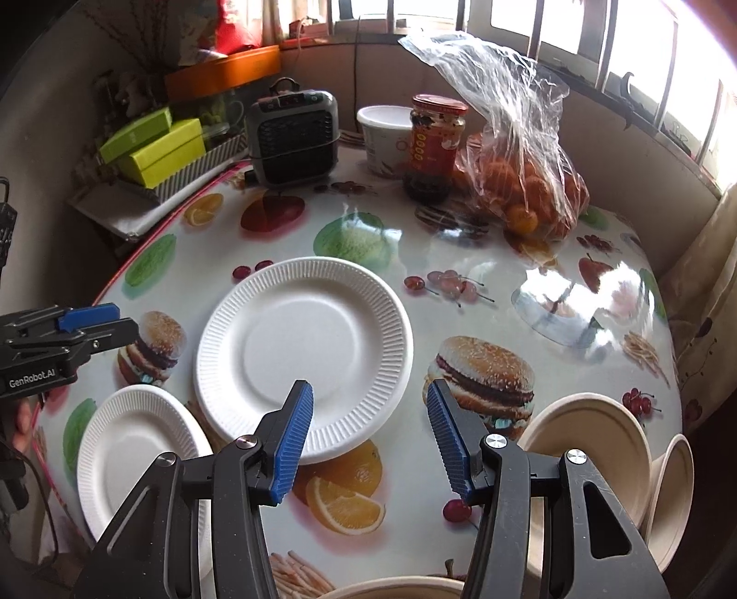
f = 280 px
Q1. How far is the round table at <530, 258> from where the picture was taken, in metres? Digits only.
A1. 0.289

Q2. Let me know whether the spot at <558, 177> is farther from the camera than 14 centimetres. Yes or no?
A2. Yes.

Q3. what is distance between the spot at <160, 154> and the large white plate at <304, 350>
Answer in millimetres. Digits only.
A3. 470

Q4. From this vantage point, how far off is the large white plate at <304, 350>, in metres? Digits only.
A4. 0.217

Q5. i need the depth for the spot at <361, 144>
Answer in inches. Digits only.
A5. 18.0

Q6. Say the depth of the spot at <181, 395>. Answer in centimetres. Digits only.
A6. 19.7

